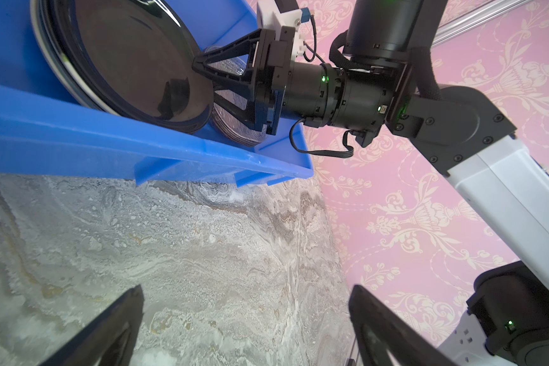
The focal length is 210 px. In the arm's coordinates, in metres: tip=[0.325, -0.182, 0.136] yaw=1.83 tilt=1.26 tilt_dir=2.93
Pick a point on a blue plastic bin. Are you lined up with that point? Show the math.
Blue plastic bin: pixel (19, 128)
Where the gripper would land if lowered straight down: (110, 303)
Error right in the picture ≈ -0.088 m
Error up in the picture ≈ 0.043 m
Picture right, in the arm's axes = (cos(yaw), sin(yaw)) = (cos(1.83), sin(1.83)) = (-0.256, 0.967)
Picture up, in the arm's axes = (-sin(yaw), cos(yaw)) = (-0.967, -0.256)
Move = error right × picture right + error up × picture up = -0.088 × (-0.256, 0.967) + 0.043 × (-0.967, -0.256) = (-0.019, -0.096) m
New position = tip + move = (0.325, -0.182) + (-0.019, -0.096) = (0.306, -0.278) m
Length of the move = √((-0.019)² + (-0.096)²) = 0.098 m
Lined up (within 0.02 m)? 0.098 ≥ 0.02, so no
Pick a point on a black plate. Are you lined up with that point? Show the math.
Black plate: pixel (127, 45)
Where the gripper would land if lowered straight down: (110, 303)
Error right in the picture ≈ -0.063 m, after correcting for the viewing angle (in raw pixels, the point is right of the landing spot)
Error up in the picture ≈ 0.179 m
Picture right, in the arm's axes = (cos(yaw), sin(yaw)) = (cos(1.83), sin(1.83)) = (-0.256, 0.967)
Picture up, in the arm's axes = (-sin(yaw), cos(yaw)) = (-0.967, -0.256)
Move = error right × picture right + error up × picture up = -0.063 × (-0.256, 0.967) + 0.179 × (-0.967, -0.256) = (-0.157, -0.107) m
New position = tip + move = (0.325, -0.182) + (-0.157, -0.107) = (0.168, -0.289) m
Length of the move = √((-0.157)² + (-0.107)²) = 0.190 m
Lined up (within 0.02 m)? 0.190 ≥ 0.02, so no
